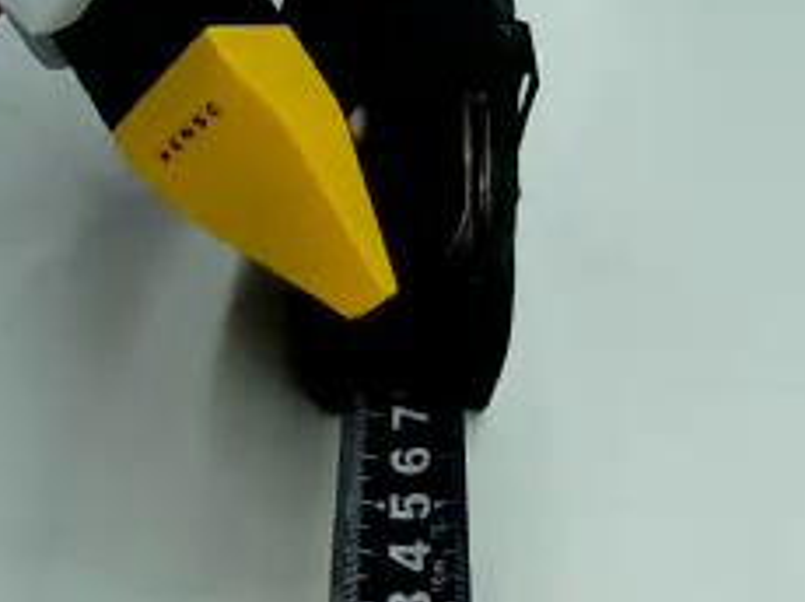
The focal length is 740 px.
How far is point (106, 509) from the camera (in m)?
0.155
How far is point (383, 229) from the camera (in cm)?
13.1
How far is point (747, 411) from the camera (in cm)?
15.6
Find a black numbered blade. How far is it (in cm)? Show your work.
Position in the image: (400, 523)
Edge pixels: (334, 588), (467, 588)
Span in the image = 467 - 334 = 133 px
Real span ≈ 2.2 cm
Distance from the camera = focal length * real span / span in the image = 740 * 2.2 / 133 = 12.2 cm
